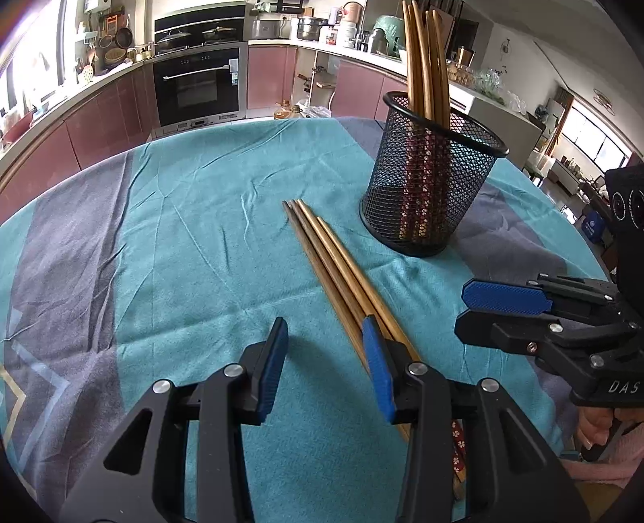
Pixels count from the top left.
Operator: Are the camera and point column 481, row 223 more than 41 cm apart? Return a boolean.
Robot: False
Operator: Work out how far the holder is from the camera's viewpoint. Tell me briefly.
Robot: 12.9 cm or so.
Operator: Depth comparison between the loose chopsticks at column 342, row 270 and point column 371, row 75: which is farther? Answer in a sentence.
Robot: Point column 371, row 75 is deeper.
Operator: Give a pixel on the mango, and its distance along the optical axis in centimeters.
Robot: This photo doesn't show any mango.
Operator: Which of these is closer to the viewer: the cloth at column 181, row 249 or point column 242, row 171? Answer in a sentence.
Robot: It looks like the cloth at column 181, row 249 is nearer.
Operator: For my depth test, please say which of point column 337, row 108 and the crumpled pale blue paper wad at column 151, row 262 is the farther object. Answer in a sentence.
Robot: The camera can't see the crumpled pale blue paper wad from here.
